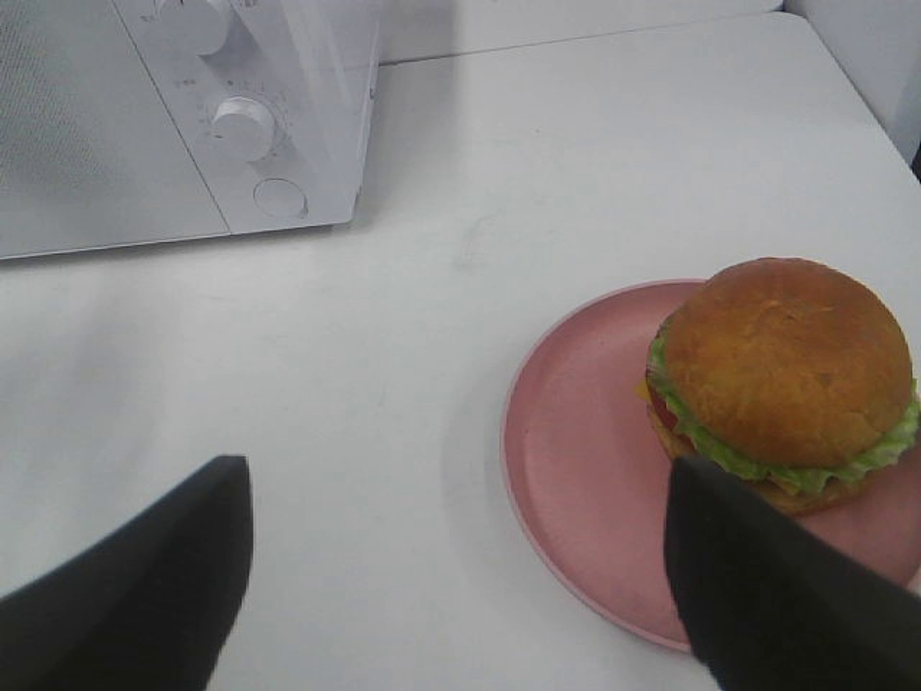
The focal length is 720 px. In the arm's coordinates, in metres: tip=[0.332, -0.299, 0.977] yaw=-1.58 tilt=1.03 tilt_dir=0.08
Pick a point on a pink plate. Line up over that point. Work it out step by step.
Pink plate: pixel (574, 448)
Going straight down, the gripper lands: below the image
Gap right in the image ≈ 0.035 m
Gap up in the image ≈ 0.134 m
Image right, in the arm's axes = (cos(yaw), sin(yaw)) = (cos(-1.58), sin(-1.58)) = (-0.009, -1.000)
Image up, in the arm's axes = (-sin(yaw), cos(yaw)) = (1.000, -0.009)
Move = gap right × image right + gap up × image up = 0.035 × (-0.009, -1.000) + 0.134 × (1.000, -0.009) = (0.134, -0.036) m
Goal = tip + move = (0.332, -0.299) + (0.134, -0.036) = (0.466, -0.335) m
Distance to move = √(0.134² + (-0.036)²) = 0.139 m
Lined up before the move (within 0.02 m)? 0.139 ≥ 0.02, so no
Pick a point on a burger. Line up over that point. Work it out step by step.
Burger: pixel (783, 375)
Going straight down, the gripper lands: below the image
Gap right in the image ≈ 0.118 m
Gap up in the image ≈ 0.116 m
Image right, in the arm's axes = (cos(yaw), sin(yaw)) = (cos(-1.58), sin(-1.58)) = (-0.009, -1.000)
Image up, in the arm's axes = (-sin(yaw), cos(yaw)) = (1.000, -0.009)
Move = gap right × image right + gap up × image up = 0.118 × (-0.009, -1.000) + 0.116 × (1.000, -0.009) = (0.115, -0.119) m
Goal = tip + move = (0.332, -0.299) + (0.115, -0.119) = (0.447, -0.418) m
Distance to move = √(0.115² + (-0.119)²) = 0.165 m
Lined up before the move (within 0.02 m)? 0.165 ≥ 0.02, so no
